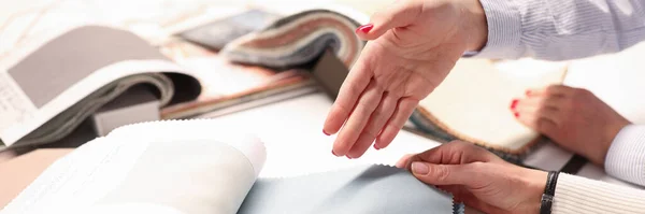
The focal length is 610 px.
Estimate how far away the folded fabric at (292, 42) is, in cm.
96.6
